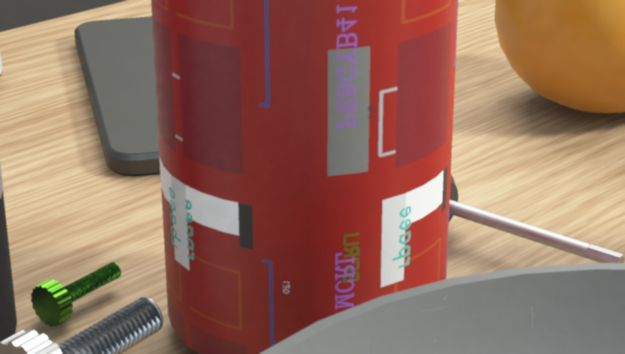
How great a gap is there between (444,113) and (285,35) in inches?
1.98

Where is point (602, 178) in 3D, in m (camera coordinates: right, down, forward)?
(0.097, 0.000, 0.446)

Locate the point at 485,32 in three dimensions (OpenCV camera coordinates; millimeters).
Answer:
(77, -64, 590)

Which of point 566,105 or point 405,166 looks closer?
point 405,166

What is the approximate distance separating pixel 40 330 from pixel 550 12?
213 mm

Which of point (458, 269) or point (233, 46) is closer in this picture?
point (233, 46)

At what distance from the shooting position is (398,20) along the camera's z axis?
0.29m

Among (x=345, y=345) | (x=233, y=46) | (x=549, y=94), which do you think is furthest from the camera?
(x=549, y=94)

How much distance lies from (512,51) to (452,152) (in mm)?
49

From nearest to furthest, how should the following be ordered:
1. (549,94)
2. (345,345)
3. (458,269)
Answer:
(345,345)
(458,269)
(549,94)

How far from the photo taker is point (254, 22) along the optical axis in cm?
28.8

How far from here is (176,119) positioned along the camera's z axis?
0.31 m

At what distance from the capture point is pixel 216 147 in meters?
0.30

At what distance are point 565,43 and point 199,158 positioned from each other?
197 millimetres

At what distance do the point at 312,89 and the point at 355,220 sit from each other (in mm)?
34

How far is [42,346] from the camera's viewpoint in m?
0.30

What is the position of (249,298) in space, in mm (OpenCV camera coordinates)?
(-15, 29, 317)

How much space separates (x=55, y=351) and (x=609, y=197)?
0.668ft

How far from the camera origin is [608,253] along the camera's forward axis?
1.211 feet

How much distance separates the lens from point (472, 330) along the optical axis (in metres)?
0.28

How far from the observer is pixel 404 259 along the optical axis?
320 millimetres

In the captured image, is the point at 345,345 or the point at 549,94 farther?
the point at 549,94

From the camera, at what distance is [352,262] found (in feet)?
1.02
